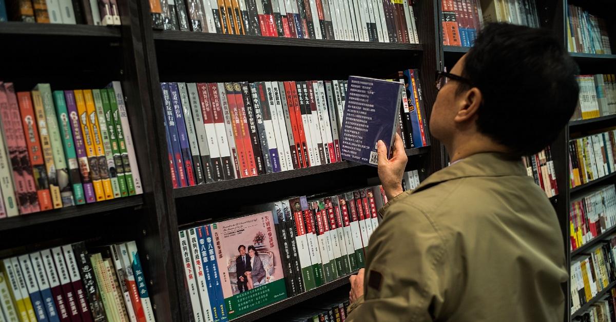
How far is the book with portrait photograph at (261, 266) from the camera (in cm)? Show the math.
Edge pixels: (240, 217), (257, 309)
Physical size ≈ 26.0 cm
Size in pixels = √((257 - 240)² + (309 - 217)²) = 94 px
Focal length ≈ 440 px
Depth = focal length · physical size / size in pixels = 440 · 26.0 / 94 = 121.7 cm
